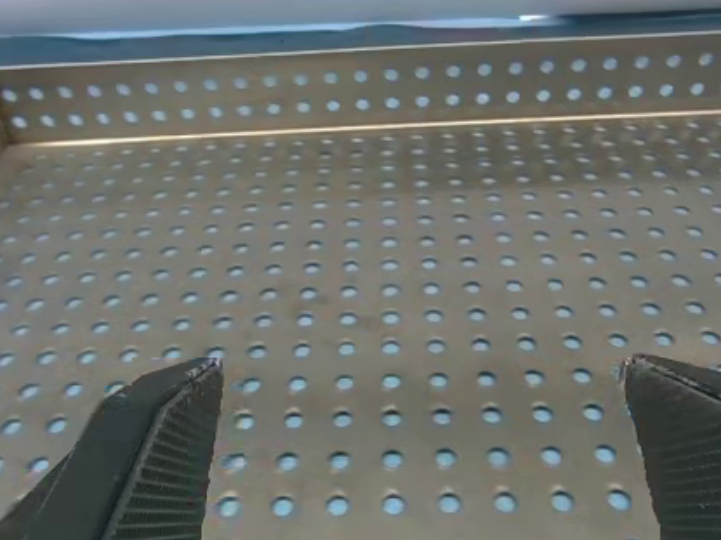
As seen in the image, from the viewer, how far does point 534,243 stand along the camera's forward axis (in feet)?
0.996

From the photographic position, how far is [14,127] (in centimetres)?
38.5

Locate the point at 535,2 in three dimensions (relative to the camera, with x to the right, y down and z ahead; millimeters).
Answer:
(116, -177, 465)

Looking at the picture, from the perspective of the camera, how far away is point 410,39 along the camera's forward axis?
1.468ft

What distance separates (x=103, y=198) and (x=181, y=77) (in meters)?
0.078

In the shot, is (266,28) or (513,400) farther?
(266,28)

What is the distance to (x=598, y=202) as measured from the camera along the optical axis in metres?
0.326

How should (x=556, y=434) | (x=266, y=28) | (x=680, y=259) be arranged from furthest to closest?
(x=266, y=28), (x=680, y=259), (x=556, y=434)

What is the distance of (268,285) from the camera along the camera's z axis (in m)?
0.291

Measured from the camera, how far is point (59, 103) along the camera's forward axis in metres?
0.375

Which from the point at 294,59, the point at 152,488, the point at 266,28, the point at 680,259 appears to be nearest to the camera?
the point at 152,488

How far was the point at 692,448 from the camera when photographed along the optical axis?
8.5 cm

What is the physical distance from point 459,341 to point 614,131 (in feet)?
0.600

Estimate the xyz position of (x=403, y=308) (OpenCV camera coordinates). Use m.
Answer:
(0.017, 0.016, 0.276)

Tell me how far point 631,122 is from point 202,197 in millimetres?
234

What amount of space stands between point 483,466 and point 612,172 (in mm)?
189

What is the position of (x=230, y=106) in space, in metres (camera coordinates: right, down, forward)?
(-0.071, -0.089, 0.378)

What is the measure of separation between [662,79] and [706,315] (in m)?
0.161

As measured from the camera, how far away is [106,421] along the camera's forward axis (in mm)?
75

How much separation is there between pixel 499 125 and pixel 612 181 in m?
0.075

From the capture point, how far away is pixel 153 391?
0.272 feet

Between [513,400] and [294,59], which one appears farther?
[294,59]

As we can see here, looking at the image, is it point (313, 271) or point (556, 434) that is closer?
point (556, 434)
